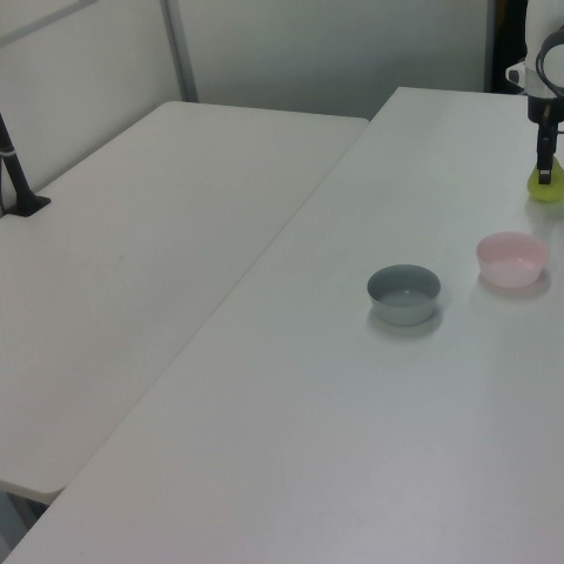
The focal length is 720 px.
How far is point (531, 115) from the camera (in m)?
1.289
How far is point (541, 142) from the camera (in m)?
1.271
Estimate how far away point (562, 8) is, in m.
1.147
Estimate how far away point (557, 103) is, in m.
1.254
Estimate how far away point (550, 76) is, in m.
1.111
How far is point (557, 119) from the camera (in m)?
1.272
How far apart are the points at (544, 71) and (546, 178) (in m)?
0.257
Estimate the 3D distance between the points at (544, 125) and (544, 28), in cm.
17.6
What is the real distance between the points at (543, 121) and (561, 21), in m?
0.180
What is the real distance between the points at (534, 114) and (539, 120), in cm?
1.5
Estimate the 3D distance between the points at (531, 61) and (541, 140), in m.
0.137
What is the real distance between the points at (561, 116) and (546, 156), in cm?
7.3
